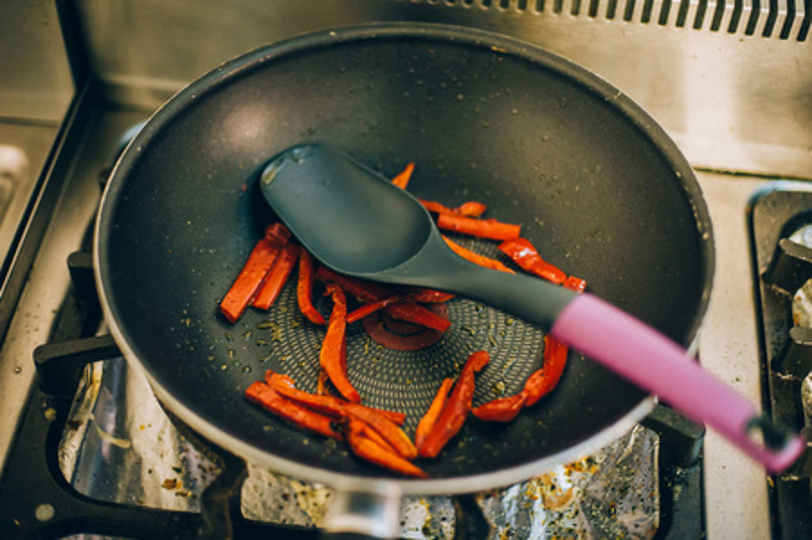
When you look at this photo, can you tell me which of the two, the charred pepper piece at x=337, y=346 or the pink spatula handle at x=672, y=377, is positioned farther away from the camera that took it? the charred pepper piece
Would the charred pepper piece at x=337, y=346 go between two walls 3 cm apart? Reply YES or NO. YES
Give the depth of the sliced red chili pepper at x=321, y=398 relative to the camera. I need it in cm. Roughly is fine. 55 cm
